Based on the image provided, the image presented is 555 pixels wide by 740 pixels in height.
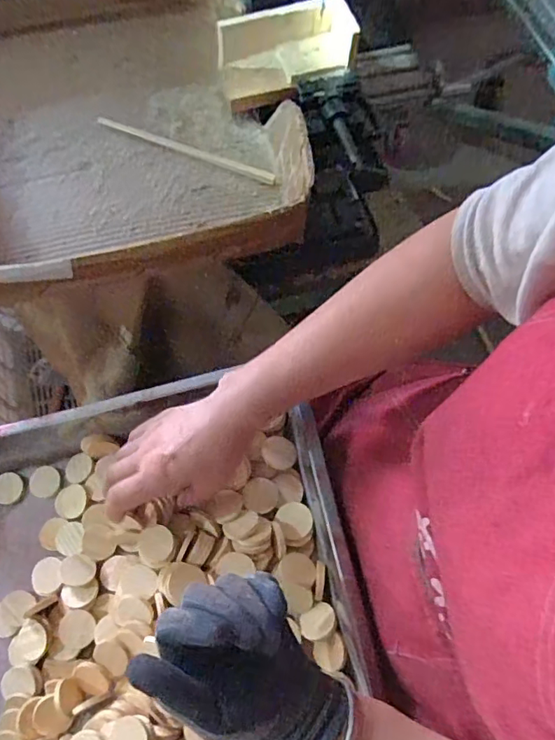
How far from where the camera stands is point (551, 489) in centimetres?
24.5

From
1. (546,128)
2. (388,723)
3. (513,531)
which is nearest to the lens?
(513,531)

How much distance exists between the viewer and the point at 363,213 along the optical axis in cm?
89.0

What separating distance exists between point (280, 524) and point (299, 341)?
17.2cm

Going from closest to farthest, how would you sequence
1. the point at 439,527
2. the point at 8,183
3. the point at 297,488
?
the point at 439,527 < the point at 297,488 < the point at 8,183

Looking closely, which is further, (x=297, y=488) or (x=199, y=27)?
(x=199, y=27)

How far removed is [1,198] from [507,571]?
0.615 m

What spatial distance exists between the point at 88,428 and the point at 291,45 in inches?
19.62

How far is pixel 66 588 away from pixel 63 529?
6.3 centimetres

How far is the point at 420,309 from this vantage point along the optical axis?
0.422 meters

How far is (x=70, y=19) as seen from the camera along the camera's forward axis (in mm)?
704

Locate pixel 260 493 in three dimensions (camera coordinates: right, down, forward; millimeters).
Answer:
(-18, 122, 494)

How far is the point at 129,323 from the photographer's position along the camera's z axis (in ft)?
2.190

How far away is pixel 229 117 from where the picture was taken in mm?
667

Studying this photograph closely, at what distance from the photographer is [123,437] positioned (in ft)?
1.761

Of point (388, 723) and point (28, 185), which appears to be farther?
point (28, 185)

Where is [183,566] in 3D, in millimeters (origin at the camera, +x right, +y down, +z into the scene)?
(-85, 179, 449)

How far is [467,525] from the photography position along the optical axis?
27.9 cm

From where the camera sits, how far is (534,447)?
258 millimetres

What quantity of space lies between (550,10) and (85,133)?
78.3 centimetres

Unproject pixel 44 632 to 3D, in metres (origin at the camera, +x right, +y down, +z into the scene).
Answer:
(-0.222, 0.250, 0.451)

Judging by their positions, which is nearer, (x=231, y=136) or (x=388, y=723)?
(x=388, y=723)

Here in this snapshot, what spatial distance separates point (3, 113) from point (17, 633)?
1.933ft
